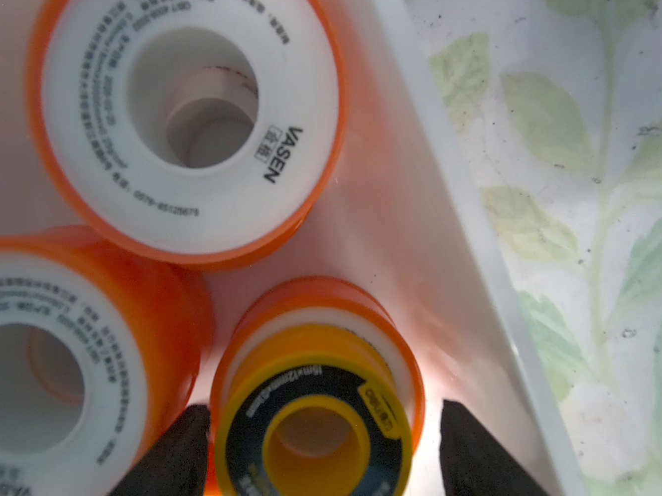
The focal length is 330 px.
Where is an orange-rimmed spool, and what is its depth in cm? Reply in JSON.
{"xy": [208, 7], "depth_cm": 7.1}
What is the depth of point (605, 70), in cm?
13.4
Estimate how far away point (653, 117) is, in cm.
13.6
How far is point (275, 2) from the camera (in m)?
0.072
